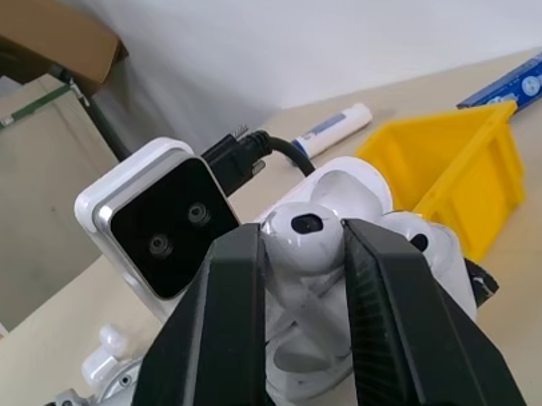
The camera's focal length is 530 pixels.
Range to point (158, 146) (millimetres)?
190 millimetres
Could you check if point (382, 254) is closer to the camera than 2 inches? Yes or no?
no
